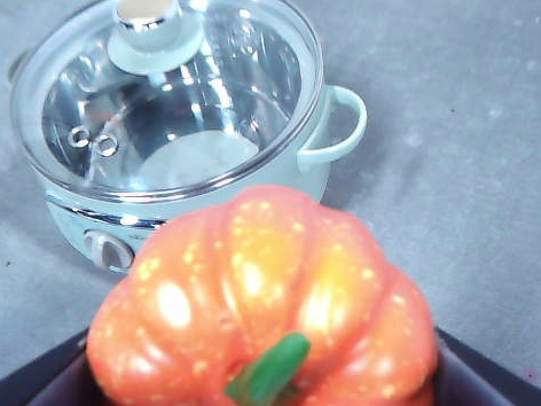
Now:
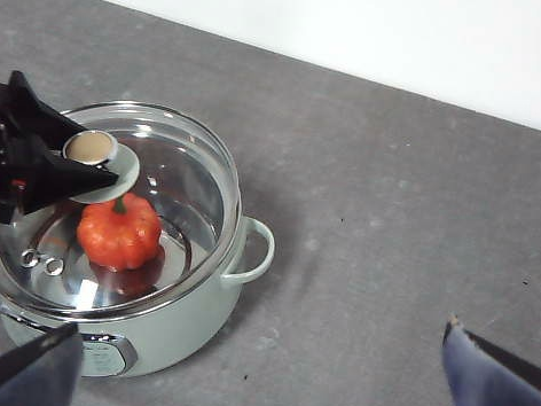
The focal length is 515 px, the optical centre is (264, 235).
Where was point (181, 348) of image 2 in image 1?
hidden
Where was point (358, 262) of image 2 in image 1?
[473, 157]
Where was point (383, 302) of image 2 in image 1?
[508, 203]
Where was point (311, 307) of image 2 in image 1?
[413, 211]
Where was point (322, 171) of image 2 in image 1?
[426, 56]
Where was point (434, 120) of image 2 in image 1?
out of view
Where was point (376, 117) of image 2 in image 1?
out of view
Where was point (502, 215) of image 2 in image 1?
out of view
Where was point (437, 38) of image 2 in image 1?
out of view
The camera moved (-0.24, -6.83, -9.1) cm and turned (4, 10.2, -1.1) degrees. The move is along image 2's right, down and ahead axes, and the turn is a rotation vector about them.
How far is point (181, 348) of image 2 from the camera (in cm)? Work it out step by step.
In image 1: hidden, so can't triangulate
Depth ≈ 48.5 cm
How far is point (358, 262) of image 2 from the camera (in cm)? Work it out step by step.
In image 1: (473, 157)
Lens distortion: small
With the camera's turn undone = (473, 157) rotated by (-4, -10.2, 1.1) degrees = (372, 200)
Shift in y = 200 − 262 = -62 px
Pixels from centre = 200 − 235 = -35 px
Depth = (focal length × move down − pixels from centre × move ahead) ÷ shift = (515 × (-6.83) − (-35) × (-9.1)) ÷ (-62) = (-3517.45 − 318.5) ÷ (-62) = -3835.95 ÷ (-62) = 61.9 cm
